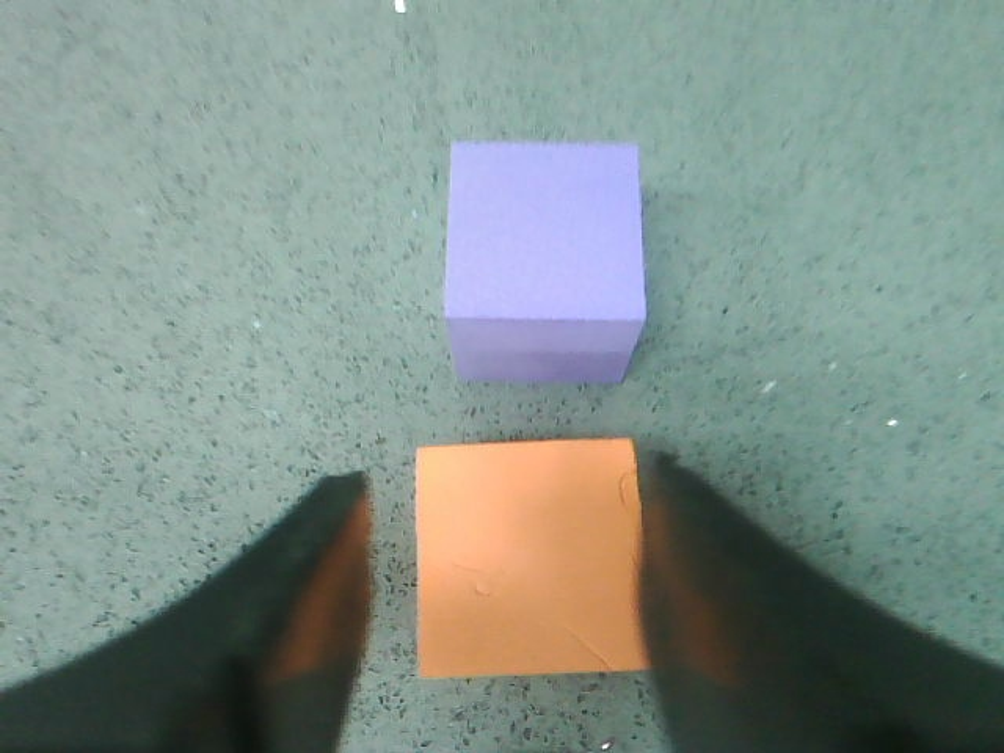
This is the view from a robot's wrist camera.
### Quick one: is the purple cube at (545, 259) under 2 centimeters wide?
No

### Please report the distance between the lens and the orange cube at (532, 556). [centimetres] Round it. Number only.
21

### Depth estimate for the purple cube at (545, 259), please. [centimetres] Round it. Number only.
24

